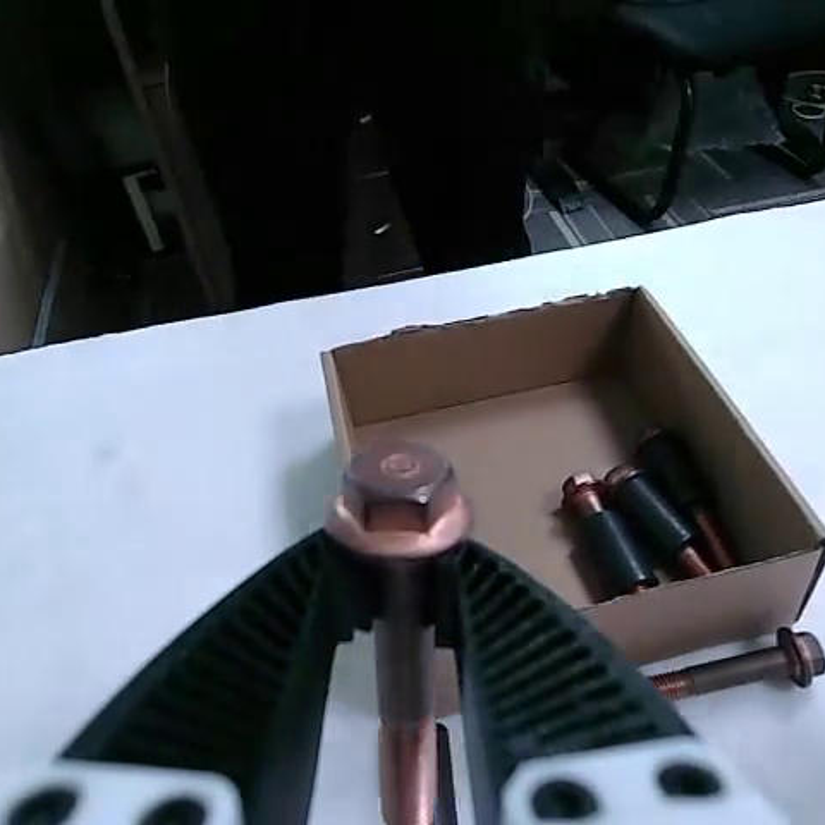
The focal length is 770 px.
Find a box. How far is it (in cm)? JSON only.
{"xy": [530, 396], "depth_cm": 39.4}
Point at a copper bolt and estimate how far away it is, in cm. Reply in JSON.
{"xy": [798, 660], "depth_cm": 26.7}
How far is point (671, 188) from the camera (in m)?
1.661
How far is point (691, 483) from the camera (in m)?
0.324
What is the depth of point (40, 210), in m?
1.334
